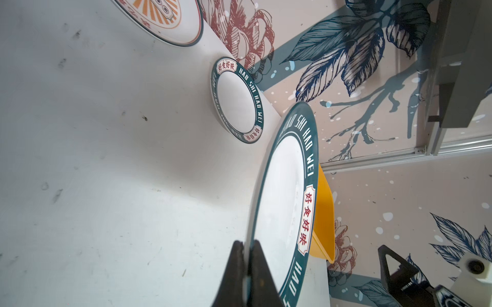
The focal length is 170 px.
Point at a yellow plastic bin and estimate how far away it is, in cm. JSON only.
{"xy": [321, 250], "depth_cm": 46.3}
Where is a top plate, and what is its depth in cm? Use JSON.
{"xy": [171, 19], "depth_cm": 27.9}
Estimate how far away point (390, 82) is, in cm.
47.4
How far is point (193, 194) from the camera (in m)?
0.26
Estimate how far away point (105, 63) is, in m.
0.19
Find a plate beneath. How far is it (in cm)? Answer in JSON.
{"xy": [238, 105], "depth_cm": 38.9}
